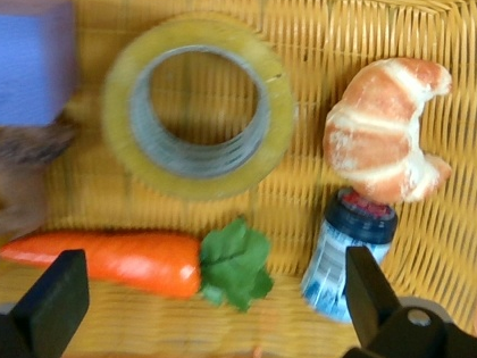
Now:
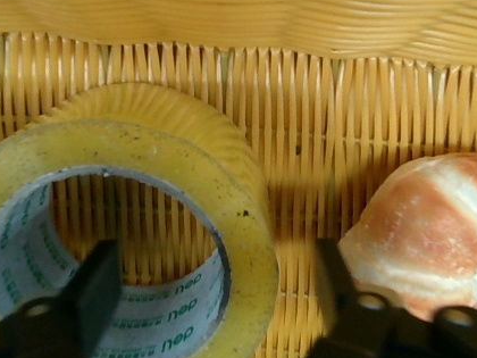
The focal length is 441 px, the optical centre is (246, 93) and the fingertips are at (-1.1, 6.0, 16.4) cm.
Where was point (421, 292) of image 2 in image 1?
[375, 130]
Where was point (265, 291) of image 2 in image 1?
[287, 124]
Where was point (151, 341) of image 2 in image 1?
[215, 164]
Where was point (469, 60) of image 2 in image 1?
[409, 2]
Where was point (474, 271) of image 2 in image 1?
[405, 120]
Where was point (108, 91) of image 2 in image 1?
[193, 14]
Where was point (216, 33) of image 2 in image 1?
out of view
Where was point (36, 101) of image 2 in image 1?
[146, 21]
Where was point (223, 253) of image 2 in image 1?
[264, 101]
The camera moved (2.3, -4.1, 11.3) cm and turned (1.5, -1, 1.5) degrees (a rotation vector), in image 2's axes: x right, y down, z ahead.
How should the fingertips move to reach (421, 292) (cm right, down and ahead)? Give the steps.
Match in image 1: (375, 130)
Lens distortion: small
With the camera's turn undone = (375, 130) rotated by (-1.5, 1, -1.5) degrees = (385, 138)
Shift in y = 138 - 292 = -154 px
Pixels from centre = 138 - 93 = 45 px
Depth = (focal length * move down - pixels from centre * move ahead) / shift = (441 * (-4.1) - 45 * 11.3) / (-154) = (-1808.1 - 508.5) / (-154) = -2316.6 / (-154) = 15.0 cm
Right of the camera = (x - centre x) * depth / focal length = (421 - 246) * 15.0 / 441 = 6.0 cm
Down from the camera = (y - centre y) * depth / focal length = (292 - 93) * 15.0 / 441 = 6.8 cm
Offset = (right, down, depth) - fingertips = (6.0, 6.8, 15.0) - (-1.1, 6.0, 16.4) = (7.1, 0.8, -1.4) cm
If I closed now, would that point be between the fingertips? no
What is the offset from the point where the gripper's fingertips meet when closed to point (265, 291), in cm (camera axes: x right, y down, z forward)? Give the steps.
Match in image 1: (287, 124)
Lens distortion: small
With the camera's turn undone = (287, 124) rotated by (-1.5, 1, -1.5) degrees = (296, 135)
Shift in y = 135 - 291 = -156 px
Pixels from centre = 135 - 93 = 42 px
Depth = (focal length * move down - pixels from centre * move ahead) / shift = (441 * (-4.1) - 42 * 11.3) / (-156) = (-1808.1 - 474.6) / (-156) = -2282.7 / (-156) = 14.6 cm
Right of the camera = (x - centre x) * depth / focal length = (265 - 246) * 14.6 / 441 = 0.6 cm
Down from the camera = (y - centre y) * depth / focal length = (291 - 93) * 14.6 / 441 = 6.6 cm
Offset = (right, down, depth) - fingertips = (0.6, 6.6, 14.6) - (-1.1, 6.0, 16.4) = (1.7, 0.6, -1.8) cm
If I closed now, would that point be between the fingertips? yes
